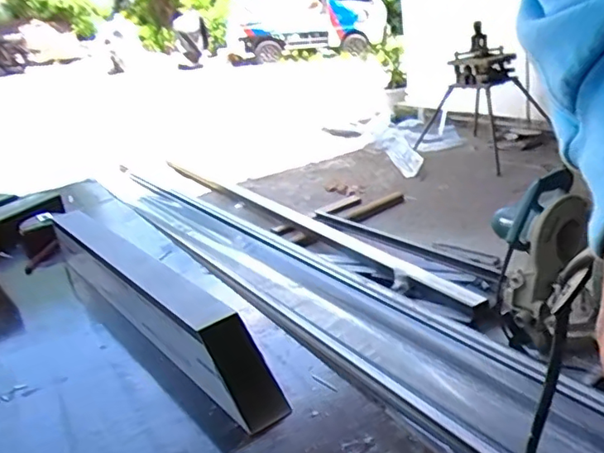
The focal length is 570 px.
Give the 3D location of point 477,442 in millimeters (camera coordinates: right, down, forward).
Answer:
(423, 521, 1366)

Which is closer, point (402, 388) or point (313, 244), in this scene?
point (402, 388)

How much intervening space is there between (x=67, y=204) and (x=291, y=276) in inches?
44.87

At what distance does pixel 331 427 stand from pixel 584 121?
35.7 cm

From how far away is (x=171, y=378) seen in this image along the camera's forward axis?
0.60m

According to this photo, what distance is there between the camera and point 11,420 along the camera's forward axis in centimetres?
57.0

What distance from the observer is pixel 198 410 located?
540 millimetres

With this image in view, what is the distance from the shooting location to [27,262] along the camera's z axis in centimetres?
97.9

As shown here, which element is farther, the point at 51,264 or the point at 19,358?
the point at 51,264

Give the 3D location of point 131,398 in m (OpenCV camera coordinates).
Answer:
(-0.171, 0.173, 0.569)

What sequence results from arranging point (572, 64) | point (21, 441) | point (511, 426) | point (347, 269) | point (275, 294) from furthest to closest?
1. point (347, 269)
2. point (275, 294)
3. point (511, 426)
4. point (21, 441)
5. point (572, 64)

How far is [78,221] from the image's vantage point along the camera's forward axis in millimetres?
912

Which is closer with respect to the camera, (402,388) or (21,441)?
(21,441)

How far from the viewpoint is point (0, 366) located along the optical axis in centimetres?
66.4

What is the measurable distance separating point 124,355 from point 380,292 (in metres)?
1.57

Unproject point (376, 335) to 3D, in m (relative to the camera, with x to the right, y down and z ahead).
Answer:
(0.238, 0.346, 1.807)

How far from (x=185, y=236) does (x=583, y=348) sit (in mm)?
1881

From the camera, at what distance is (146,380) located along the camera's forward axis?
59.3 centimetres

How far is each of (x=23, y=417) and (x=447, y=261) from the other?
205.1 cm

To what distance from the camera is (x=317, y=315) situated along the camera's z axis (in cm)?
193.6

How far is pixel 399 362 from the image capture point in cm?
165.6

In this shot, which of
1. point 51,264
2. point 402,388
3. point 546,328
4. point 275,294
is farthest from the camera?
point 275,294

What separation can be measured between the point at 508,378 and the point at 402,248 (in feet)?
3.77
